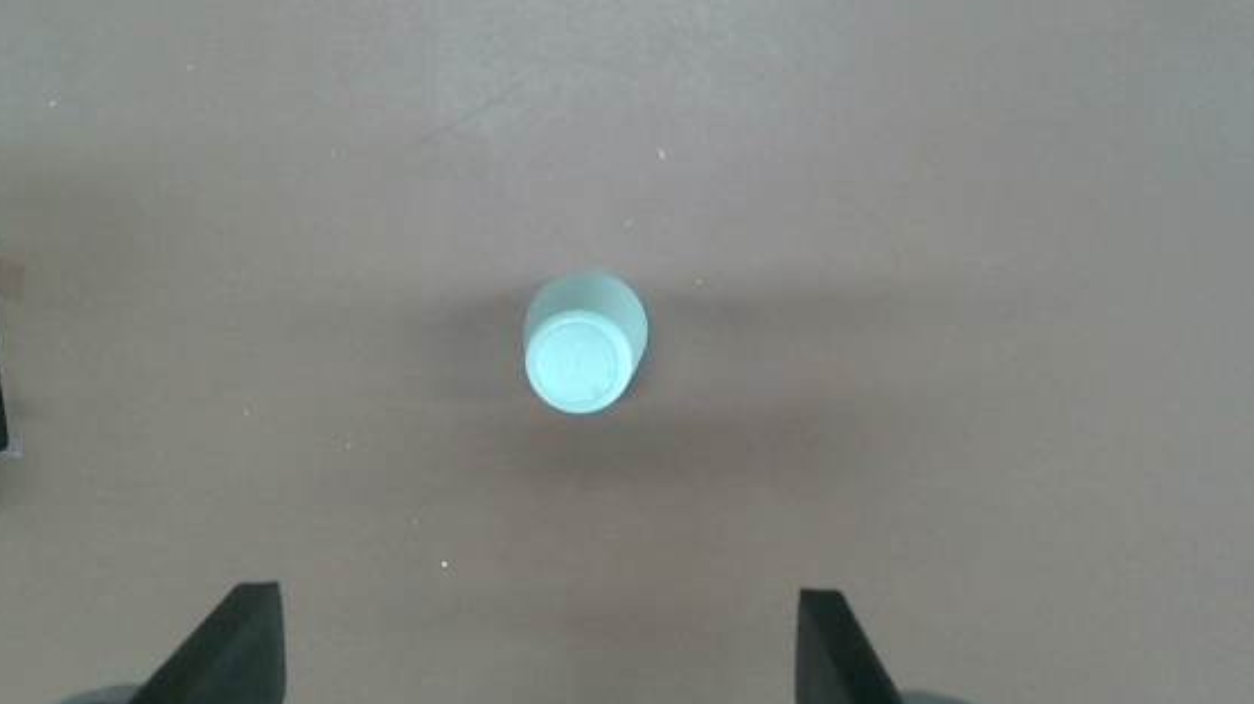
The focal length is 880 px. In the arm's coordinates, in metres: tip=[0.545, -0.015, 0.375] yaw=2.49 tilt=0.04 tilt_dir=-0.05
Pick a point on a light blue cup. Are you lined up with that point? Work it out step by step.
Light blue cup: pixel (585, 332)
Going straight down, the gripper lands at: (599, 329)
Offset right in the image ~ -0.007 m
Offset up in the image ~ -0.002 m
Image right, in the arm's axes = (cos(yaw), sin(yaw)) = (cos(2.49), sin(2.49)) = (-0.795, 0.606)
Image up, in the arm's axes = (-sin(yaw), cos(yaw)) = (-0.606, -0.795)
Move = offset right * image right + offset up * image up = -0.007 * (-0.795, 0.606) + (-0.002) * (-0.606, -0.795) = (0.007, -0.003) m
Goal = tip + move = (0.545, -0.015) + (0.007, -0.003) = (0.552, -0.018) m
Distance to move = sqrt(0.007**2 + (-0.003)**2) = 0.008 m
Lined up (within 0.02 m)? 0.008 < 0.02, so yes
